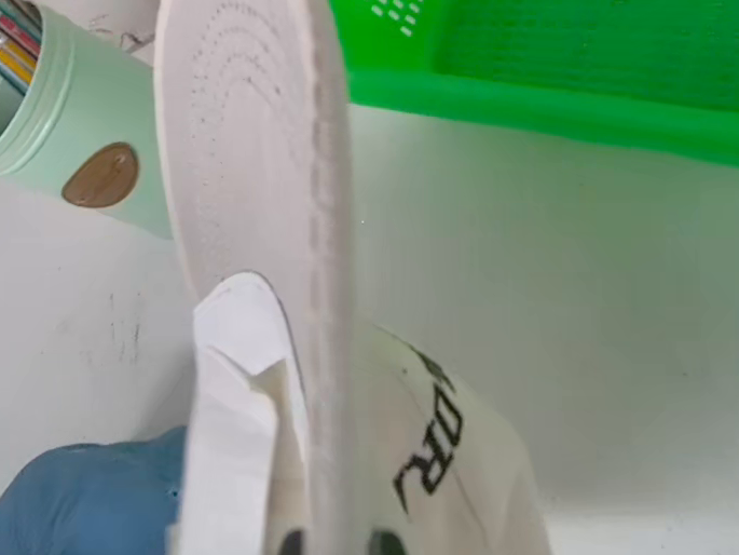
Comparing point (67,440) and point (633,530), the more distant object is point (67,440).
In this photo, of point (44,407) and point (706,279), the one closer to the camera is point (706,279).
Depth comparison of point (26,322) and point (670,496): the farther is point (26,322).
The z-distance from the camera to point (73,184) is 448 millimeters.
